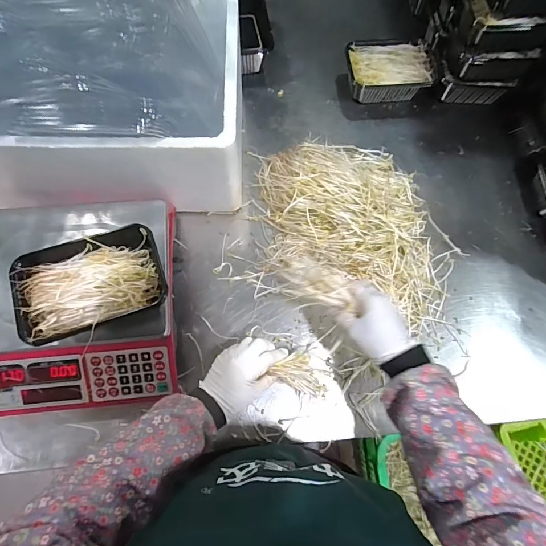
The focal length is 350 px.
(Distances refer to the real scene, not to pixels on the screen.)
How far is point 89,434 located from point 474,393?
64.0 centimetres

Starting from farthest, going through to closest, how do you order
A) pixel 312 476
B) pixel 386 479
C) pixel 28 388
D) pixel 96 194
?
pixel 386 479 → pixel 96 194 → pixel 28 388 → pixel 312 476

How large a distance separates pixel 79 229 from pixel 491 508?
24.54 inches

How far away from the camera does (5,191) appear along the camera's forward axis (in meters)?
0.60

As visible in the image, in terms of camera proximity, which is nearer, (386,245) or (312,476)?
(312,476)

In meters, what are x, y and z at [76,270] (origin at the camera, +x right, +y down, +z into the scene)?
(-0.258, -0.003, 0.462)

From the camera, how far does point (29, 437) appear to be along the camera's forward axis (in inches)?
21.63

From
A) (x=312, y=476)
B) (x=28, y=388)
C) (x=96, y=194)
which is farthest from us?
(x=96, y=194)

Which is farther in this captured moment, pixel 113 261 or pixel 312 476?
pixel 113 261

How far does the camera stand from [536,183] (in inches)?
27.42

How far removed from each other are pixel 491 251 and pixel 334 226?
1.033 feet

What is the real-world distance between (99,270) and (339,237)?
0.39 metres

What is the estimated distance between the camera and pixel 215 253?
651 mm

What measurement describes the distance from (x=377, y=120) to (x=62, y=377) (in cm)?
76.0

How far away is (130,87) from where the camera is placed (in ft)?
1.61

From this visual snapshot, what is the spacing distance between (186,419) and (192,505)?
0.14m

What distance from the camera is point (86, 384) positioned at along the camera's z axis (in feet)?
1.72

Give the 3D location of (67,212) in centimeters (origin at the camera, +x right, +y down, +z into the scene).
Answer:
(-32.1, -9.4, 55.0)

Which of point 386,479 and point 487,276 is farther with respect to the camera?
point 386,479

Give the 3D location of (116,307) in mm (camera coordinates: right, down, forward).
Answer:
(-205, 45, 461)

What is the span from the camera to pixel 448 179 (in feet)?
2.37

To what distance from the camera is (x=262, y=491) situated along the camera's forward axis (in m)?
0.31

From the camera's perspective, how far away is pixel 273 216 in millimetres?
666
